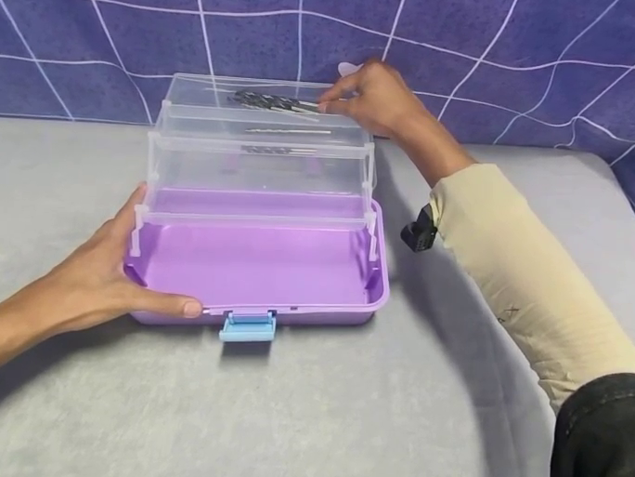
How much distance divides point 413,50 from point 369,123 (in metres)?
0.122

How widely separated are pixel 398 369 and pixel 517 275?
196mm

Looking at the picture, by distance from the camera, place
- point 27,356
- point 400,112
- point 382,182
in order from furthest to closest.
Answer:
point 382,182, point 27,356, point 400,112

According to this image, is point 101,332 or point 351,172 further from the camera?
point 351,172

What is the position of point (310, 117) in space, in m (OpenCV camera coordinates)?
(-0.009, -0.160, 0.521)

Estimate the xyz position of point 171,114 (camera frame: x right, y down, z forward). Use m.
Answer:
(-0.165, -0.157, 0.510)

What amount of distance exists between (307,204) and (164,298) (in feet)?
0.643

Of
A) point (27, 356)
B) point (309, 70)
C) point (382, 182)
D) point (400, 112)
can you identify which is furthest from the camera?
point (382, 182)

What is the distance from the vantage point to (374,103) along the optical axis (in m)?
0.442

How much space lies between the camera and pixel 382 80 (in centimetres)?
44.3

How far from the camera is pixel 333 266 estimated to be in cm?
53.2

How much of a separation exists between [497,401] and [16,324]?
441mm

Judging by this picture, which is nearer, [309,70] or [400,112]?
[400,112]

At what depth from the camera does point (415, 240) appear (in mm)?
428

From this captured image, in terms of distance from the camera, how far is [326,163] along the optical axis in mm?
604

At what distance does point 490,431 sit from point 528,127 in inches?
17.99

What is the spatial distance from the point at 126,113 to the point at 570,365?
0.631 m

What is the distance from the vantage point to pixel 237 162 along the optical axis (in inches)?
23.55

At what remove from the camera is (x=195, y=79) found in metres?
0.543

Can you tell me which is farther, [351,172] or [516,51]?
[351,172]

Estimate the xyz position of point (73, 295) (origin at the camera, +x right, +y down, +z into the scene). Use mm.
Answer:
(-202, 51, 397)

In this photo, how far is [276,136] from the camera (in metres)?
0.501

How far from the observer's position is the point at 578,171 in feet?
2.139
